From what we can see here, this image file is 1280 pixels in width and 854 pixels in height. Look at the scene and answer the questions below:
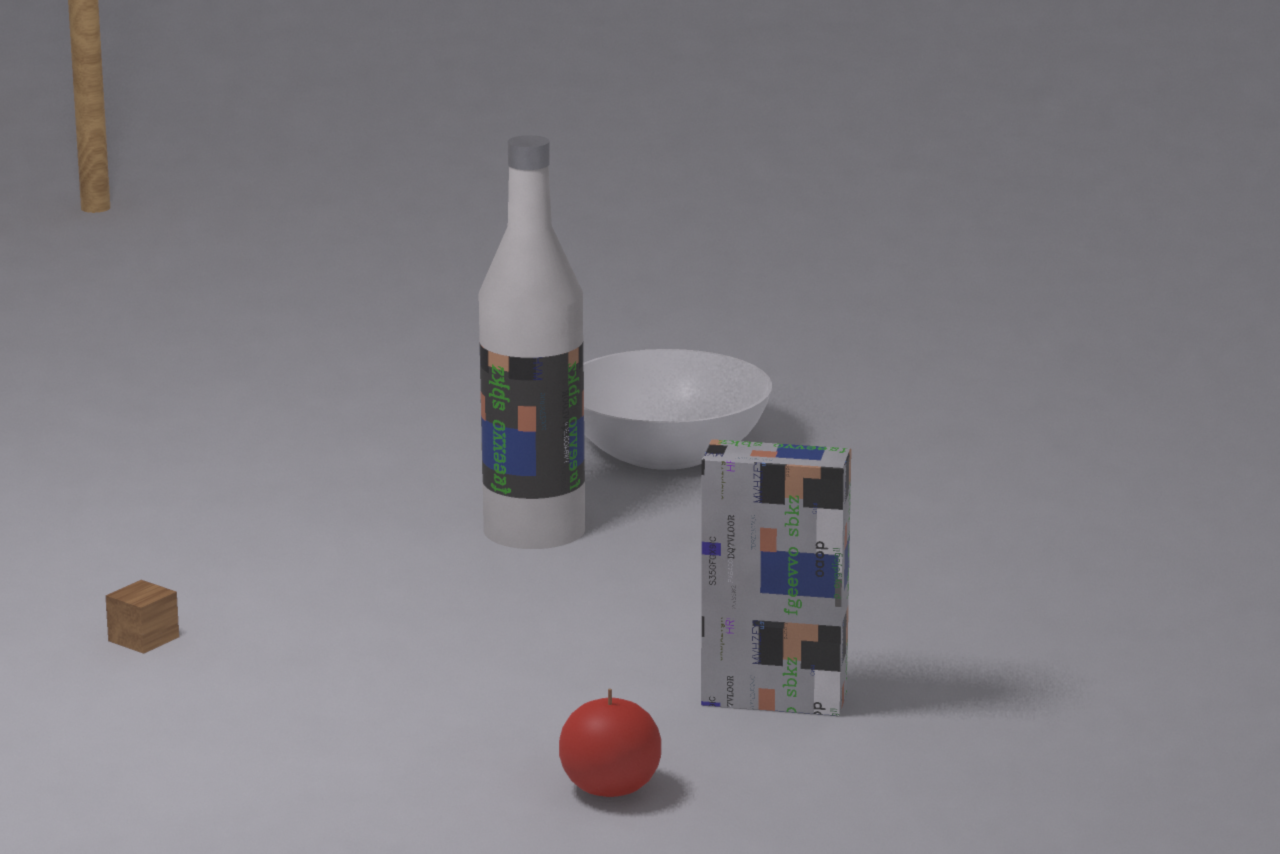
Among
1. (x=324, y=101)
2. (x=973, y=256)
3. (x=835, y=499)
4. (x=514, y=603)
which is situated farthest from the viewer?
(x=324, y=101)

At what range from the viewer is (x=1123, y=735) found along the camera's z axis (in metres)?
2.364

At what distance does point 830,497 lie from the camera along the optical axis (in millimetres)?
2337

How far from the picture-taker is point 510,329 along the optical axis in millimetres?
2601

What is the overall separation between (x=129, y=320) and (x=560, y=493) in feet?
2.095

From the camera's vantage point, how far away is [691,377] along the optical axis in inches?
113.88

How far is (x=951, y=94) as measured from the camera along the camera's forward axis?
380.2 centimetres

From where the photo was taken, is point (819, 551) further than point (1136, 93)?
No

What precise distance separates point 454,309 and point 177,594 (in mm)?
643

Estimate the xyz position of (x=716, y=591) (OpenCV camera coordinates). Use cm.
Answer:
(5.0, 10.8, 237.6)

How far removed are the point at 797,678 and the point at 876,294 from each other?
0.864m

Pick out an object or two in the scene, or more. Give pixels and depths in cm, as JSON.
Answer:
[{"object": "box", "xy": [775, 576], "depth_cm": 236.4}, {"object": "bowl", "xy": [670, 395], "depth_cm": 289.2}]

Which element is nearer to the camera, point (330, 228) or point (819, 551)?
point (819, 551)

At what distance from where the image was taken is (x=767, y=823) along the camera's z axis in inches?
88.54

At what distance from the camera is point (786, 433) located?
2.879 metres

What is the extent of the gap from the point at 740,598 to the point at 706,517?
60 mm

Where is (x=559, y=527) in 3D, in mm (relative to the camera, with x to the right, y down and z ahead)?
(-59, 74, 2659)

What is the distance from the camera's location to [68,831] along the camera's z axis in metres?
2.243
